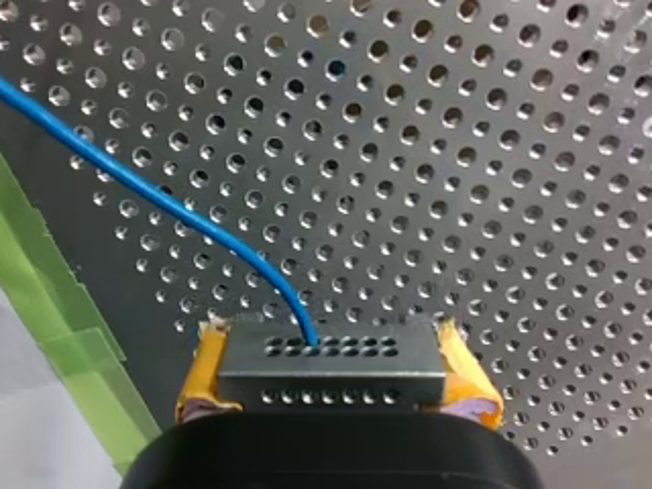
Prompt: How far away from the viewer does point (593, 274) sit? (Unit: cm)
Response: Somewhere near 31.2 cm.

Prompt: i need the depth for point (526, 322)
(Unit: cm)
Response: Looks like 32.9 cm.

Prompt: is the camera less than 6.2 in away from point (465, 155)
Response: no

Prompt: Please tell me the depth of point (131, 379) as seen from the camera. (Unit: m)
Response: It's roughly 0.350 m from the lens.

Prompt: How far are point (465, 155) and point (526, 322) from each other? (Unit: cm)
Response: roughly 10.0 cm

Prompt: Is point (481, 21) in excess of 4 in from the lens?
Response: yes

